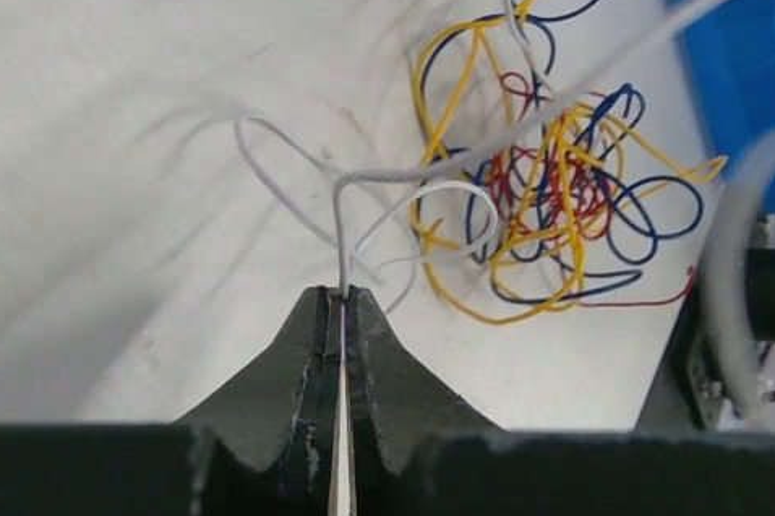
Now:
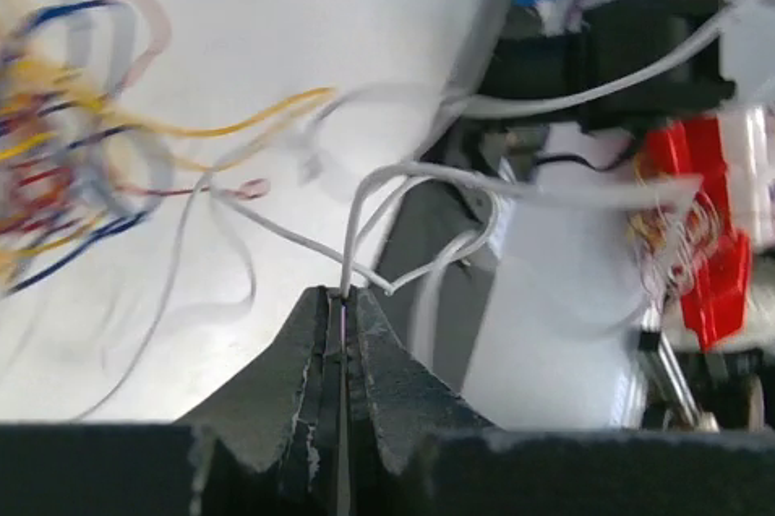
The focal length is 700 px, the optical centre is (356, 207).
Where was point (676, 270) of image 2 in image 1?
out of view
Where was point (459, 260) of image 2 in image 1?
hidden
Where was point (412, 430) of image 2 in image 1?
on the gripper
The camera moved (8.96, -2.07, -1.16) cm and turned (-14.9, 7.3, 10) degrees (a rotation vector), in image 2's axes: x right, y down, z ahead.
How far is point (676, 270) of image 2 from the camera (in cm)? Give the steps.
Match in image 1: out of view, so can't triangulate
Estimated depth ≈ 87.1 cm
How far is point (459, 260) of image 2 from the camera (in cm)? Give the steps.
Match in image 1: hidden, so can't triangulate
Estimated depth ≈ 47.7 cm
